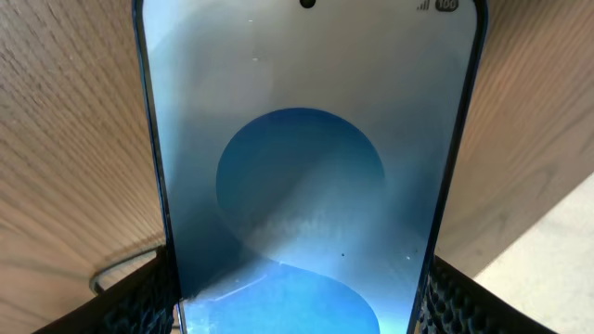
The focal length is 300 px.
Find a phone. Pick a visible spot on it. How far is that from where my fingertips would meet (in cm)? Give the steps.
Where the fingertips would meet: pixel (296, 274), depth: about 9.5 cm
Phone: pixel (308, 92), depth: about 7.0 cm
Forward = object depth - fingertip depth = 7.0 - 9.5 = -2.5 cm
Right of the fingertips: about 0.3 cm
Down from the fingertips: about -5.1 cm
Straight-line distance = sqrt(forward^2 + right^2 + down^2) = sqrt((-2.5)^2 + 0.3^2 + (-5.1)^2) = 5.7 cm
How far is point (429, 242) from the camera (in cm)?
8.3
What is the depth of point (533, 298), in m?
0.530
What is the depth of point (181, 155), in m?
0.076
